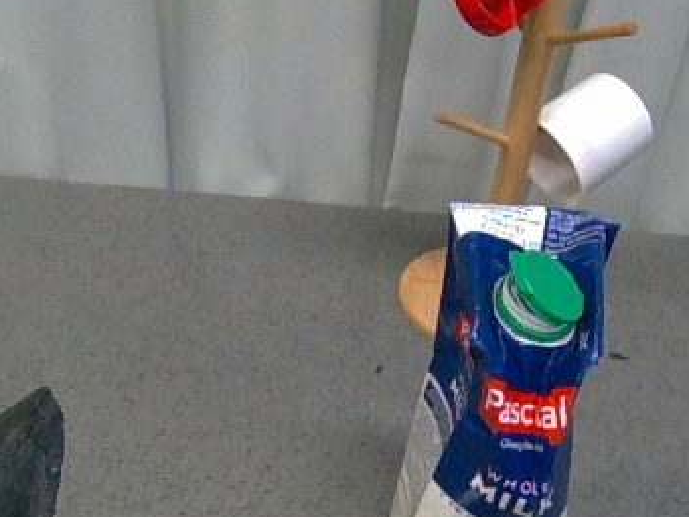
Q1. Measure longest side of the small white cup at (x=593, y=129). Report lengths in m. Answer in a sentence.
A1. Judging from the image, the small white cup at (x=593, y=129) is about 0.086 m long.

Q2. For a two-finger grasp, how wide is the small white cup at (x=593, y=129) in m? Answer in a sentence.
A2. The physical width of the small white cup at (x=593, y=129) comes out to 0.061 m.

Q3. Can you estimate how far the small white cup at (x=593, y=129) is from the wooden mug tree at (x=543, y=36) in m? Answer in a sentence.
A3. The actual distance between the wooden mug tree at (x=543, y=36) and the small white cup at (x=593, y=129) is close to 0.075 m.

Q4. depth of the wooden mug tree at (x=543, y=36)
Report lengths in m. Answer in a sentence.
A4. From the viewpoint of this photo, the wooden mug tree at (x=543, y=36) is 0.470 m away.

